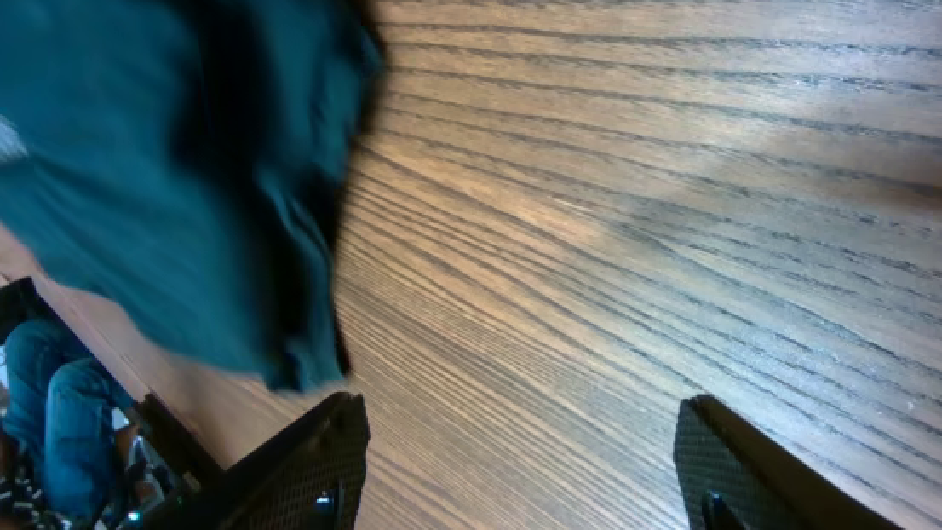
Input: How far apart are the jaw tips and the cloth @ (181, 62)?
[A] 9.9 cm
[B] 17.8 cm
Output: [B] 17.8 cm
